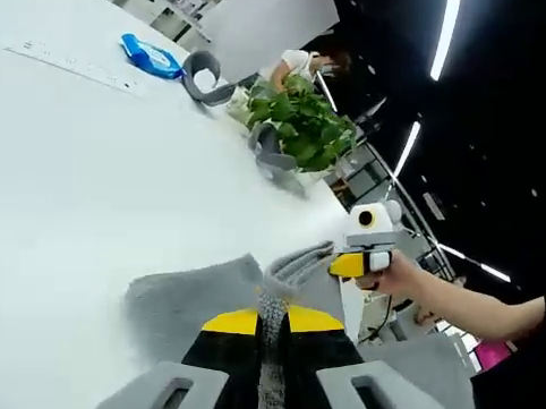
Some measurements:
**camera to the potted plant located at <301, 124> distance pls
1) 0.391m
2) 0.131m
3) 0.677m
4) 0.226m**
3)

**From the blue pack located at <150, 56>, how far is the potted plant located at <301, 124>?
1) 0.459m
2) 0.077m
3) 0.253m
4) 0.140m**
1)

**What's the depth of the spot at pixel <433, 36> in this frame?
1) 2.890m
2) 7.801m
3) 1.759m
4) 4.748m**
3)

**Looking at this photo, what's the depth of the blue pack located at <150, 56>?
1) 0.270m
2) 0.392m**
2)

**Q: distance between the spot at pixel <86, 210> and the spot at pixel <484, 160>?
1) 2.289m
2) 0.791m
3) 1.346m
4) 3.895m**
4)

**Camera distance of the spot at pixel <219, 243>?
1) 0.287m
2) 0.133m
3) 0.620m**
1)

